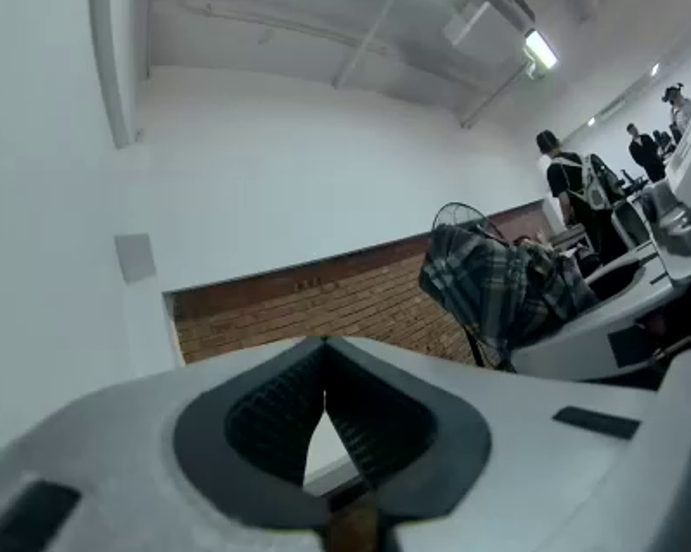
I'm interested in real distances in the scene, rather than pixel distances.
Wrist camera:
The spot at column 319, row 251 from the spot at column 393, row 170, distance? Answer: Approximately 1.16 m.
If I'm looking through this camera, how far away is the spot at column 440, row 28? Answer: Approximately 1.91 m.
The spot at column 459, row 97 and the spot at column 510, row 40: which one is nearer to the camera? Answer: I'd say the spot at column 510, row 40.
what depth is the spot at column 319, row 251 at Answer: Looks like 1.58 m.
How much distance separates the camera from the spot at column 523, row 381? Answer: The camera is 0.08 m from the spot at column 523, row 381.
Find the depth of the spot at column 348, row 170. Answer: Roughly 1.90 m from the viewpoint.
